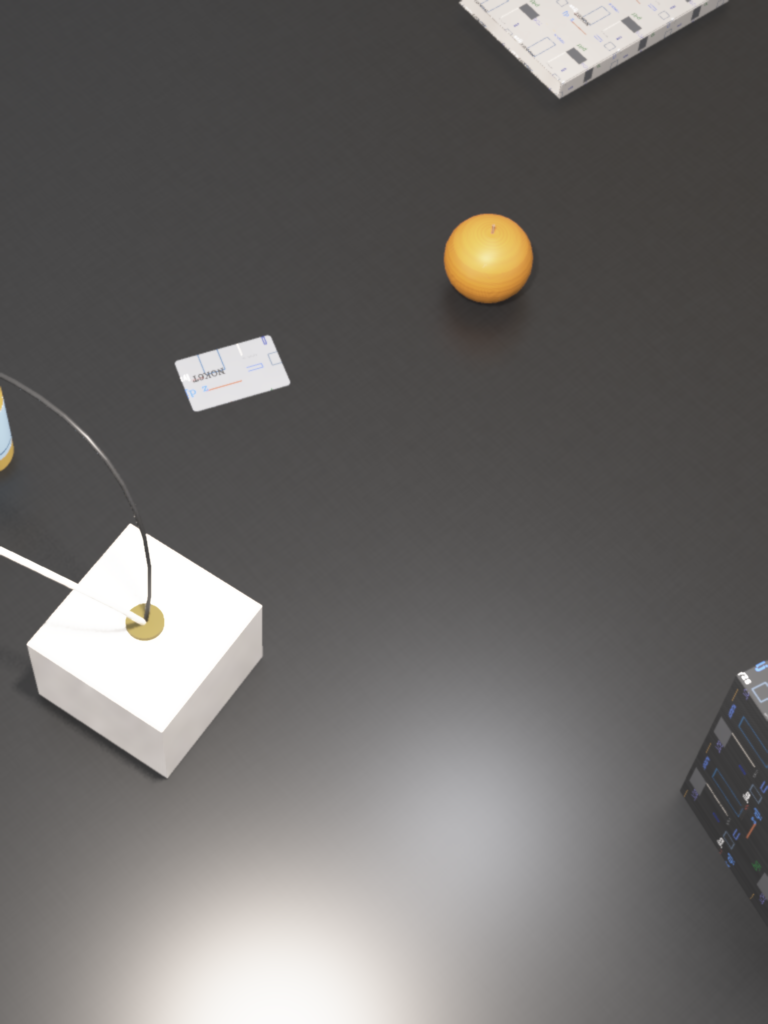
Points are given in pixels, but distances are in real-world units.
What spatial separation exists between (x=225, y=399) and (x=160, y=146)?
0.283 m

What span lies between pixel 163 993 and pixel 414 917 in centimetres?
18.8

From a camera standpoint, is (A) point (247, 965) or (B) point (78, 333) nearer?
(A) point (247, 965)

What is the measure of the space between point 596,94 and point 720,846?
74.8 cm

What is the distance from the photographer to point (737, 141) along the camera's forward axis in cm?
178.8

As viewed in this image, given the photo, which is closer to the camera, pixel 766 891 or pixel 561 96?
pixel 766 891

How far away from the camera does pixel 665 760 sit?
1.471m

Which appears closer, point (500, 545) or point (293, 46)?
point (500, 545)

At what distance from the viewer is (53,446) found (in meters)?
1.584

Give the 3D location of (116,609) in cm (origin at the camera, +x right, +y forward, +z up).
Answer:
(-18.9, 135.9, -6.9)

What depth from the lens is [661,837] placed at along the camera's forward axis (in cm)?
143.9

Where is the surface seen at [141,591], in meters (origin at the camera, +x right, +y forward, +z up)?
(-0.179, 1.420, -0.059)

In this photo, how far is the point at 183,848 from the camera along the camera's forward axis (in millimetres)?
1415

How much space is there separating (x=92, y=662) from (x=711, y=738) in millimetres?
447

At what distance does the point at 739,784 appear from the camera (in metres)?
1.349

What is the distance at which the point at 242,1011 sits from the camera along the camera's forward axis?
4.453 ft

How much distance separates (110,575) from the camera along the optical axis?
1.425 meters

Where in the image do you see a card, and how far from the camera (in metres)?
[232,373], 1.628 metres
